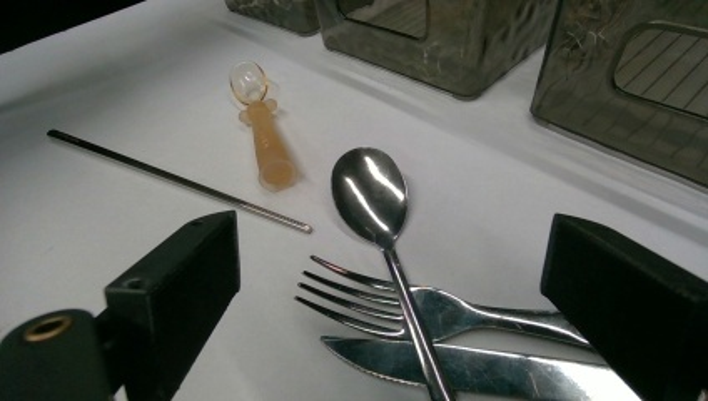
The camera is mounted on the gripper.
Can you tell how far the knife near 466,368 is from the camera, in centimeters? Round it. About 13 centimeters
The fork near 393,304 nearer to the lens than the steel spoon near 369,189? Yes
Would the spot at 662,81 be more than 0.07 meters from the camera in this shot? Yes
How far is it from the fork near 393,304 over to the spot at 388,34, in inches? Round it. About 7 inches
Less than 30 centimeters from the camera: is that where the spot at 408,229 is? Yes
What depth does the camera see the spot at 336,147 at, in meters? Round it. About 0.22 meters
